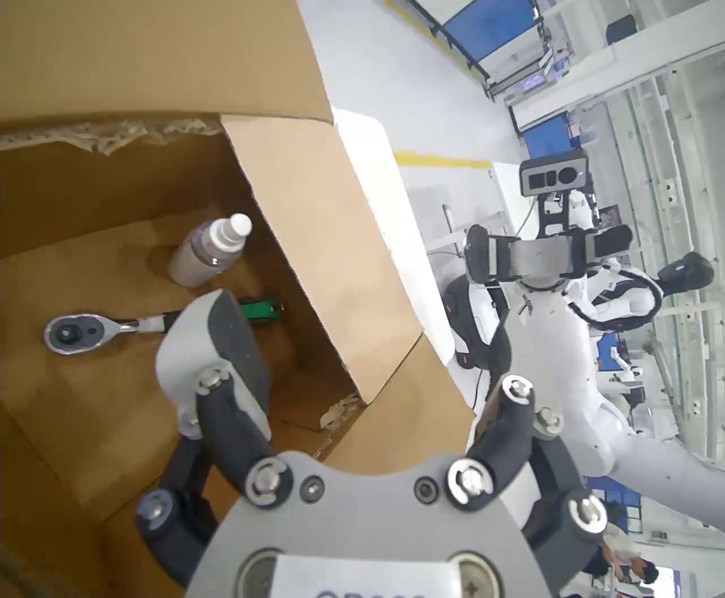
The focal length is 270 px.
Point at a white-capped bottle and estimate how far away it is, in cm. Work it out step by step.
Location: (207, 255)
Opposite edges: (196, 227), (224, 269)
Span in the image = √((224 - 196)² + (269 - 227)²) = 50 px
True span ≈ 3.8 cm
Distance from the camera = focal length · true span / span in the image = 270 · 3.8 / 50 = 20.5 cm
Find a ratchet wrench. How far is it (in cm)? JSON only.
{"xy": [73, 333], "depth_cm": 18.5}
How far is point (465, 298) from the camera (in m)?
1.80
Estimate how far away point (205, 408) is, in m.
0.07
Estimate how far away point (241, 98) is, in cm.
17.5
